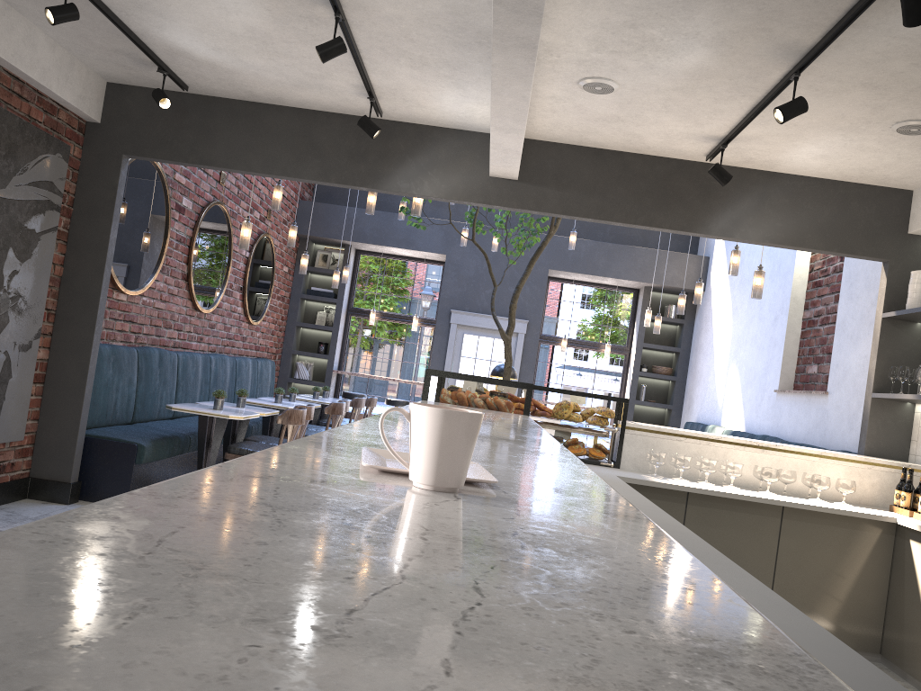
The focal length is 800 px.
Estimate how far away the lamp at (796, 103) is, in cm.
385.0
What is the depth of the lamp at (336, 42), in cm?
393.2
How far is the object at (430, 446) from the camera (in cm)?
104.6
